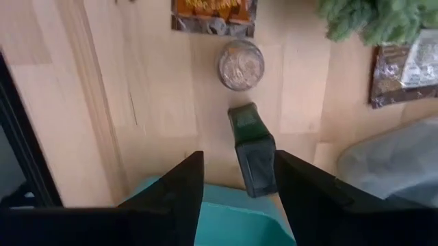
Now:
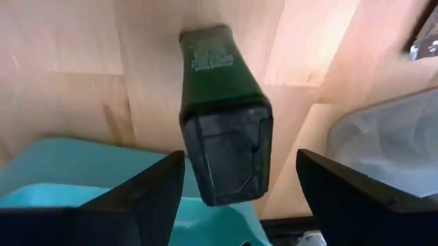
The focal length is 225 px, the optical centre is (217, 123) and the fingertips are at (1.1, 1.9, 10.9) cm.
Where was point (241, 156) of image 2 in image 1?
[264, 164]
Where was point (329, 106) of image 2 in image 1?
[331, 144]
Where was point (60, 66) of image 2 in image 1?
[165, 130]
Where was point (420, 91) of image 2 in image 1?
[397, 127]
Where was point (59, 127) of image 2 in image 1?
[158, 168]
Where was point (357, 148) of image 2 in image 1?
[357, 171]
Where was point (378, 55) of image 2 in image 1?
[352, 107]
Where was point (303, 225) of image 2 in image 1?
out of view
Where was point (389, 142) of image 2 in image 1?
[377, 165]
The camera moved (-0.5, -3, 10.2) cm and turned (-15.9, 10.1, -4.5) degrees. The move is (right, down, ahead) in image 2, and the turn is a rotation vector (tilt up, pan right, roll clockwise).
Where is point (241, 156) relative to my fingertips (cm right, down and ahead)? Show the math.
Same point in image 1: (264, 164)
Lens distortion: small
Without the rotation = (264, 164) rotated by (15.9, -10.1, 4.5) degrees = (222, 103)
Shift in y = 103 - 156 = -53 px
Pixels from centre = 103 - 123 = -20 px
Depth = (focal length × move down - pixels from centre × move ahead) / shift = (225 × (-3) - (-20) × 10.2) / (-53) = (-675 - (-204)) / (-53) = -471 / (-53) = 8.9 cm
Right of the camera = (x - centre x) × depth / focal length = (241 - 217) × 8.9 / 225 = 0.9 cm
Down from the camera = (y - centre y) × depth / focal length = (156 - 123) × 8.9 / 225 = 1.3 cm
Offset = (right, down, depth) - fingertips = (0.9, 1.3, 8.9) - (1.1, 1.9, 10.9) = (-0.2, -0.6, -2.0) cm
Between the fingers? maybe
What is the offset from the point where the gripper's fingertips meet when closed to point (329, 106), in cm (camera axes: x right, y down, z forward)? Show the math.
Same point in image 1: (331, 144)
Lens distortion: small
Without the rotation = (331, 144) rotated by (15.9, -10.1, 4.5) degrees = (286, 89)
Shift in x = 286 - 329 = -43 px
Pixels from centre = 286 - 217 = 69 px
Depth = (focal length × move right - pixels from centre × move ahead) / shift = (225 × (-0.5) - 69 × 10.2) / (-43) = (-112.5 - 703.8) / (-43) = -816.3 / (-43) = 19.0 cm
Right of the camera ≈ 9.6 cm
Down from the camera ≈ -1.5 cm
Offset = (right, down, depth) - fingertips = (9.6, -1.5, 19.0) - (1.1, 1.9, 10.9) = (8.5, -3.4, 8.1) cm
Between the fingers? no
